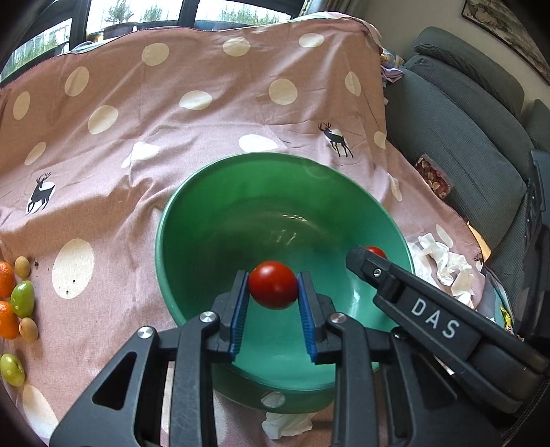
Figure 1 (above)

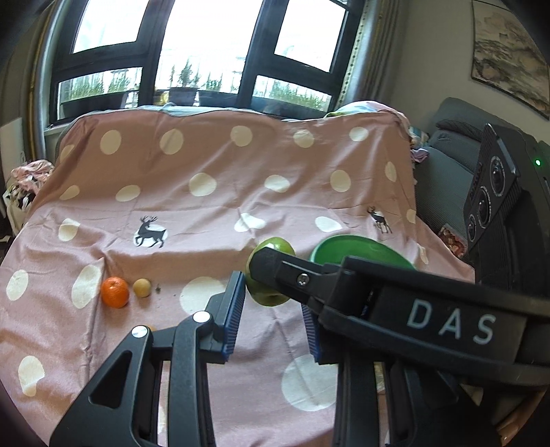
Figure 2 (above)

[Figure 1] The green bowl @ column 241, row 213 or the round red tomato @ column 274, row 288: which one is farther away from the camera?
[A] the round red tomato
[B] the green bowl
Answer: B
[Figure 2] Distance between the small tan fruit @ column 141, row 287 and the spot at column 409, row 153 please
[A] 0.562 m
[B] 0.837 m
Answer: B
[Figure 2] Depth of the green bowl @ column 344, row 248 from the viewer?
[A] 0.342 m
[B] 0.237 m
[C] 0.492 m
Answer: A
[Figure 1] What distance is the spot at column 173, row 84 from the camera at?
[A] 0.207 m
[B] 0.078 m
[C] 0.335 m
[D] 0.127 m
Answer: C
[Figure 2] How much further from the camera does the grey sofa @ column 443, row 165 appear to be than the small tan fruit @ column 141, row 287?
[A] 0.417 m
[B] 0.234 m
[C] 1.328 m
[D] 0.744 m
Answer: A
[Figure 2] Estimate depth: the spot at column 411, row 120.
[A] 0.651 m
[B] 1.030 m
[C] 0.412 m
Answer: B
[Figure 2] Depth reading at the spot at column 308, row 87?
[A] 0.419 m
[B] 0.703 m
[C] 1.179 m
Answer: C
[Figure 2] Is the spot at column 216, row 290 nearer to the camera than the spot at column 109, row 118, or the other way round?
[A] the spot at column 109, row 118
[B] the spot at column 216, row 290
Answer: B
